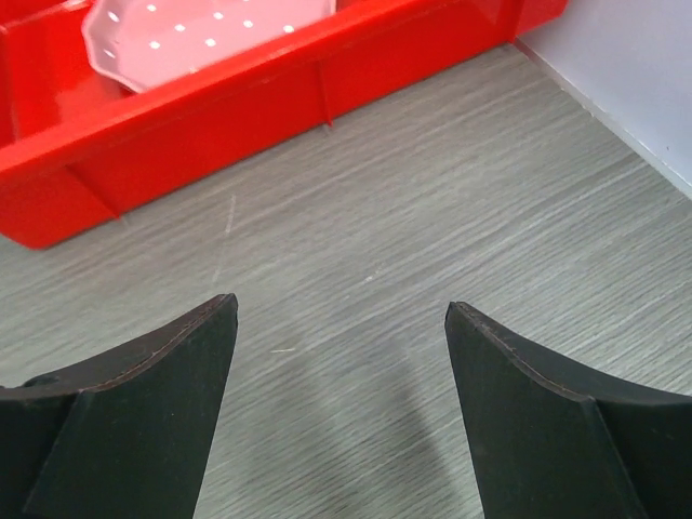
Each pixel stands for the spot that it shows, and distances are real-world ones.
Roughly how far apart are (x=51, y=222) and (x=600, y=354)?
0.986 feet

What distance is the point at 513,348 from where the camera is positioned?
0.321 ft

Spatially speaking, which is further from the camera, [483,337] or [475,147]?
[475,147]

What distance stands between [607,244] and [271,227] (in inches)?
7.47

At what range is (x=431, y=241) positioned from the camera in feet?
0.790

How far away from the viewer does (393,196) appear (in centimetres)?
25.8

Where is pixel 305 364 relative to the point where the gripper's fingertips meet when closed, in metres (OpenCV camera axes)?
(-0.019, 0.036, 0.065)

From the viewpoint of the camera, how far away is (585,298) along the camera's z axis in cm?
21.6

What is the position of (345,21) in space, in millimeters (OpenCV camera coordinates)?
(-1, -122, 215)

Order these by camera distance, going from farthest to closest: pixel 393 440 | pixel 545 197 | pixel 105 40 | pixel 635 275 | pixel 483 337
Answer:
pixel 105 40
pixel 545 197
pixel 635 275
pixel 393 440
pixel 483 337

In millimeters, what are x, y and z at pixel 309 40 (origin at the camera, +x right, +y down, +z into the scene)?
(-19, -110, 211)

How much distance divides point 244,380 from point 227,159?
0.449ft

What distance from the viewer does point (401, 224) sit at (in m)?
0.248

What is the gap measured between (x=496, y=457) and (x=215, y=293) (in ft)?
0.588

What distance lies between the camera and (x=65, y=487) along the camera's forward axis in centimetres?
6.5

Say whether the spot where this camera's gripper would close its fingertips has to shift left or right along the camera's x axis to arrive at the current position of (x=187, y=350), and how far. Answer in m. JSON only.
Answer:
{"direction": "left", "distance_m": 0.038}

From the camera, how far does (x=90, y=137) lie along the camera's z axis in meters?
0.195

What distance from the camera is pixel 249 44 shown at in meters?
0.325

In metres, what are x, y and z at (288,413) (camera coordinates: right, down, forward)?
(-0.029, 0.075, 0.204)

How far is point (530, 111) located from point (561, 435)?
25.9 centimetres

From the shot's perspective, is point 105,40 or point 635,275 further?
point 105,40

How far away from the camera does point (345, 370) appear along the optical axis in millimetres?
212

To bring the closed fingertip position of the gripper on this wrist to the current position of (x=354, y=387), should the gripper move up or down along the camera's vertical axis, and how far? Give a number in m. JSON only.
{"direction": "down", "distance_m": 0.045}

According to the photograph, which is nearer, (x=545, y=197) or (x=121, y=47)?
(x=545, y=197)

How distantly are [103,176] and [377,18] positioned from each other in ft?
0.551

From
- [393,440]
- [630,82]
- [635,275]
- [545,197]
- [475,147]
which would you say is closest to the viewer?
[393,440]

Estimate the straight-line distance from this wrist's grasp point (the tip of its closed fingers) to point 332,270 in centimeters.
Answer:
9.0
